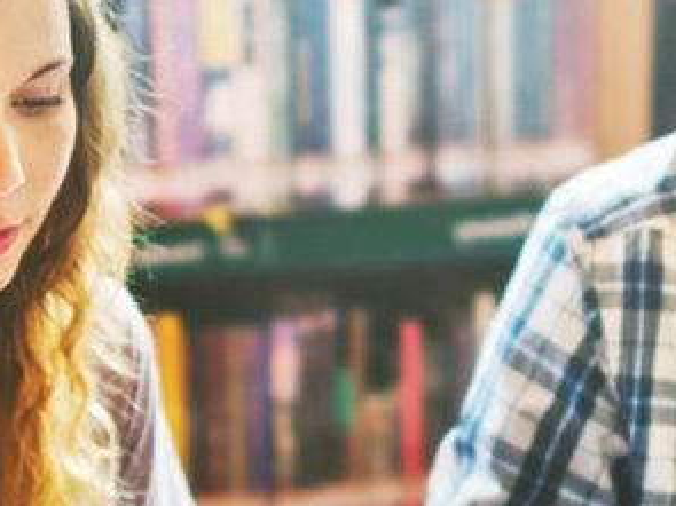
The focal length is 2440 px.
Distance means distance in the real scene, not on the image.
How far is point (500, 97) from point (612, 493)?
1234mm

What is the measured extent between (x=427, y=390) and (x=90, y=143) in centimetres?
137

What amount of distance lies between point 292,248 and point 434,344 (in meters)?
0.25

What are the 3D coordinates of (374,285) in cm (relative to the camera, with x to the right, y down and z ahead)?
(5, 4, 302)

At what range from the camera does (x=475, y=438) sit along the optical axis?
5.29 ft

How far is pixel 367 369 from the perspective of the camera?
2878 millimetres

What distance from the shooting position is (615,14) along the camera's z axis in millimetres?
2778

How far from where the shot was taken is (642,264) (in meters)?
1.57

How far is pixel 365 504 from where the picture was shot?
9.54 ft

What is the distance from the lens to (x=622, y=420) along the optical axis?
160 centimetres

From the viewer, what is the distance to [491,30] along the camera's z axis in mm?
2778

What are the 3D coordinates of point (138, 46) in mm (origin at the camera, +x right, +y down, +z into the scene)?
(-217, -226, 2702)

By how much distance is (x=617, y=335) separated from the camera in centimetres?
157

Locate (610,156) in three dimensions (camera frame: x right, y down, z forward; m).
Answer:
(0.32, -0.11, 2.86)

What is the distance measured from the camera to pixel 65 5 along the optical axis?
1474mm

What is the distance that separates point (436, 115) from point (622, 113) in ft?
0.71

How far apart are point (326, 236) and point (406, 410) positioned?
267 millimetres
